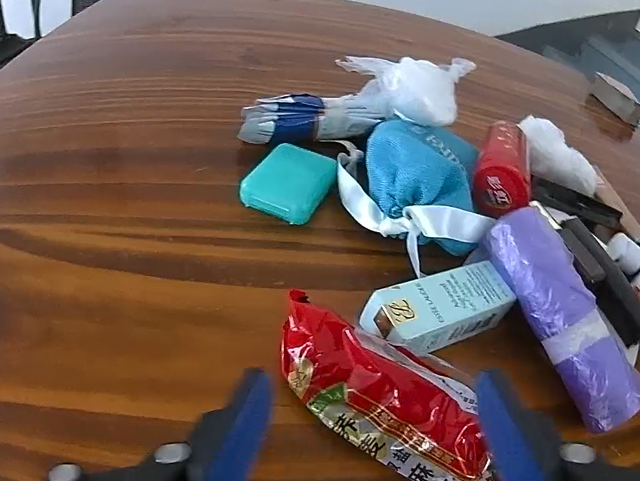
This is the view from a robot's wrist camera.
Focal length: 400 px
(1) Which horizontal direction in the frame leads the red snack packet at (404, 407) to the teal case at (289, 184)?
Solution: left
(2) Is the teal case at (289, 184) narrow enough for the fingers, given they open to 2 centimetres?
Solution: no
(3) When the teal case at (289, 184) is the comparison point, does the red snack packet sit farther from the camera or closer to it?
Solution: closer
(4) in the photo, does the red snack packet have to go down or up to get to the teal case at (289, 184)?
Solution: up
